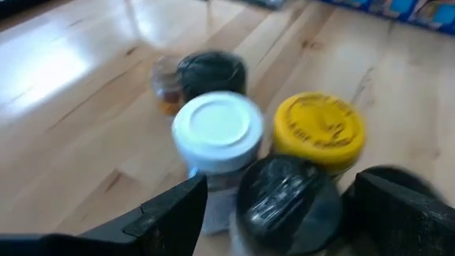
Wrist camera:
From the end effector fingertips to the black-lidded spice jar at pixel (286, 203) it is 0.3 in.
